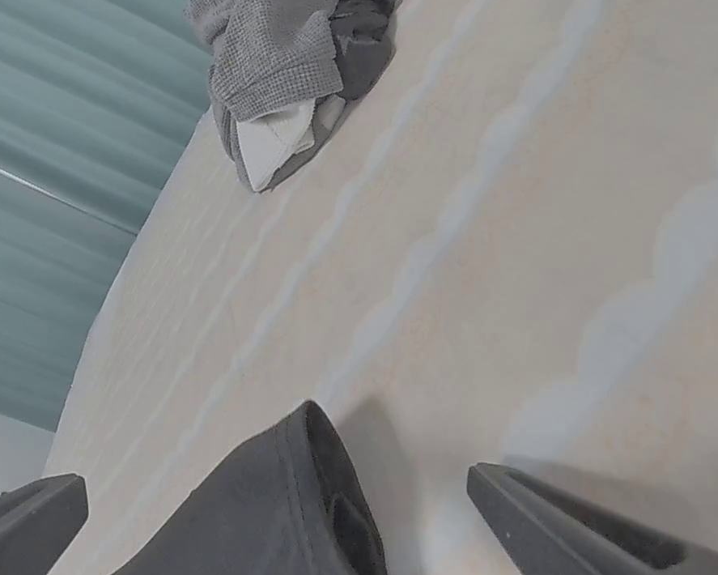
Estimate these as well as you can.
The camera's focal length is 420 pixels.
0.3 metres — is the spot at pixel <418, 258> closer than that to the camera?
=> Yep
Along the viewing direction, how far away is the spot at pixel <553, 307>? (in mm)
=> 111 millimetres
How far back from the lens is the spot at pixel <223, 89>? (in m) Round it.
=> 0.25 metres
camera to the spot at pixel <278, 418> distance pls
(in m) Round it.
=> 0.19 metres
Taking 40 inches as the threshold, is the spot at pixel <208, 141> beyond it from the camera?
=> Nope
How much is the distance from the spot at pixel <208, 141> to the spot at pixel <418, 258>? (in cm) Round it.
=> 75 centimetres
